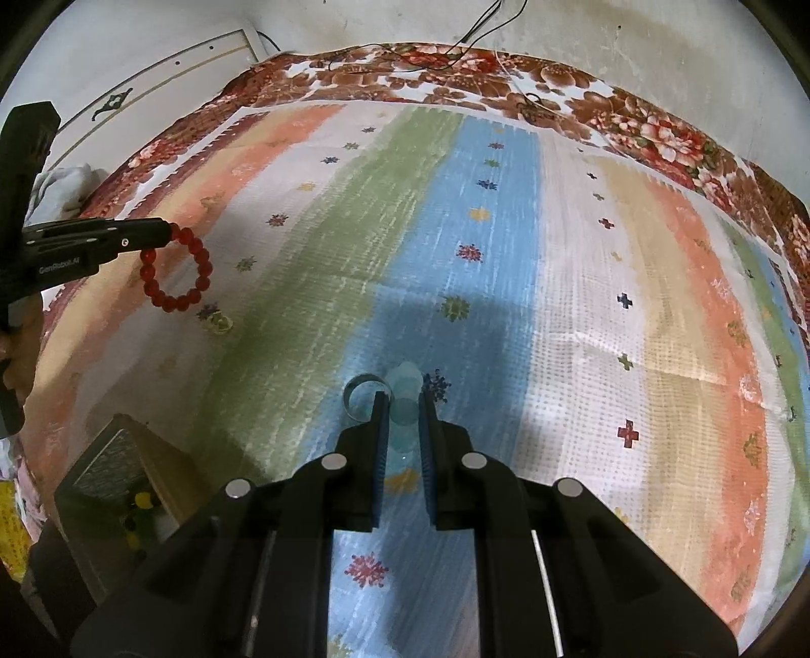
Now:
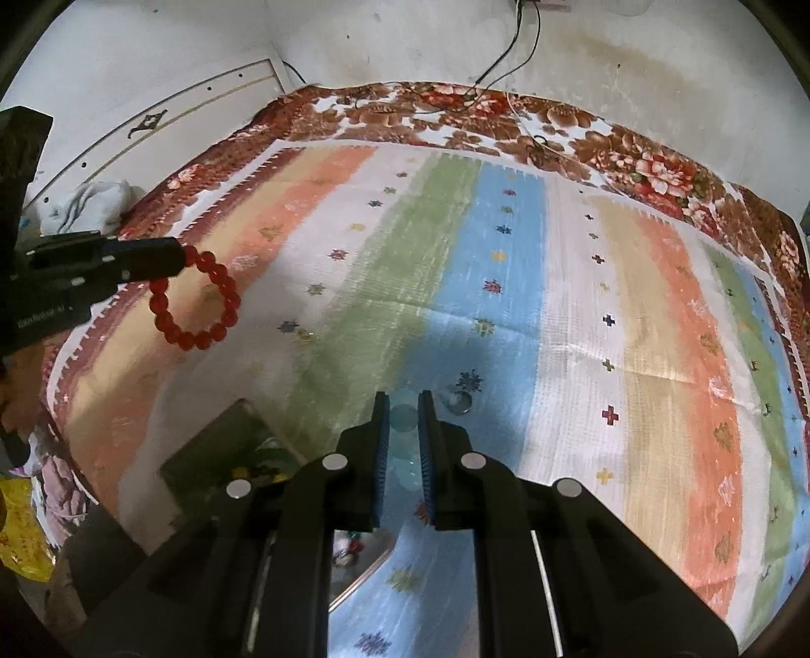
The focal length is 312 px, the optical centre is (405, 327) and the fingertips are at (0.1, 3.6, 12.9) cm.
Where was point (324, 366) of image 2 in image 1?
[238, 363]
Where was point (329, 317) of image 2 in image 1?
[253, 299]
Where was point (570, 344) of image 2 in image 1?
[576, 332]
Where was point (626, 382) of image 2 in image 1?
[648, 384]
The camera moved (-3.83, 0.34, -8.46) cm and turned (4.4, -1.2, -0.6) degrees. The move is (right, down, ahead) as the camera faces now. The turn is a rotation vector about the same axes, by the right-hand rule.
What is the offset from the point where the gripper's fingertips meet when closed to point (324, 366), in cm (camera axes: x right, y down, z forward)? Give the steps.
Same point in image 1: (238, 363)
Lens distortion: too large to triangulate
Estimated depth ≈ 28.2 cm
Right of the camera ≈ -7.6 cm
Down from the camera ≈ 3.6 cm
Offset = (right, down, depth) - fingertips = (-7.6, 3.6, 28.2) - (0.1, 3.6, 12.9) = (-7.7, 0.0, 15.3) cm
Would closing now pinch that exact spot? no
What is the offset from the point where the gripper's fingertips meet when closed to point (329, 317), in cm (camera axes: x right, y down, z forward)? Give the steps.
Same point in image 1: (253, 299)
Lens distortion: too large to triangulate
Estimated depth ≈ 31.8 cm
Right of the camera ≈ -8.0 cm
Down from the camera ≈ -1.0 cm
Offset = (right, down, depth) - fingertips = (-8.0, -1.0, 31.8) - (0.1, 3.6, 12.9) = (-8.1, -4.6, 18.9) cm
Would closing now pinch that exact spot? no
